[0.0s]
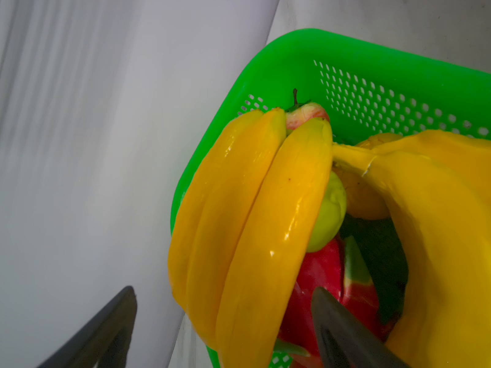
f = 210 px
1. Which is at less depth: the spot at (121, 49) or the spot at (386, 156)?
The spot at (386, 156)
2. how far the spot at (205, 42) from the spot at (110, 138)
19.0 centimeters
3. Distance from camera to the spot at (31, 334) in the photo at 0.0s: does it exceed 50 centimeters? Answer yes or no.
No
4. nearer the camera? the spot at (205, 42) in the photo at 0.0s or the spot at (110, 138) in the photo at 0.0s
The spot at (110, 138) in the photo at 0.0s
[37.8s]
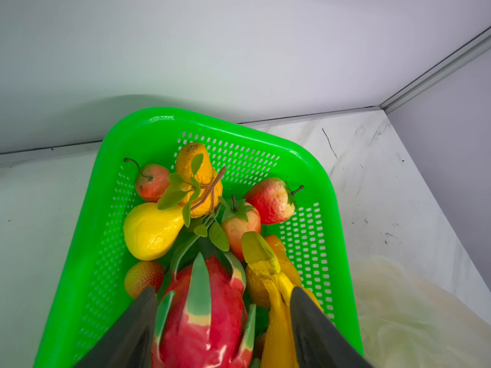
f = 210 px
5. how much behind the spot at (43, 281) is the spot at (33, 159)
3.0 centimeters
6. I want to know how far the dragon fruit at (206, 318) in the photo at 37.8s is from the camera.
16.3 centimeters
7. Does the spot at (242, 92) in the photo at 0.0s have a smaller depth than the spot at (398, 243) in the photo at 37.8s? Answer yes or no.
Yes
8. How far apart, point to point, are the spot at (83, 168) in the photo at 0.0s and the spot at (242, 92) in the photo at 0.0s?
21.1 centimeters
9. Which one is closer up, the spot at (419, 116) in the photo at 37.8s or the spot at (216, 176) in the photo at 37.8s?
The spot at (216, 176) in the photo at 37.8s
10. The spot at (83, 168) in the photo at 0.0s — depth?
23.6 centimeters
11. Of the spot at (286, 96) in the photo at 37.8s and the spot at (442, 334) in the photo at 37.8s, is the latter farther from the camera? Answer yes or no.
No
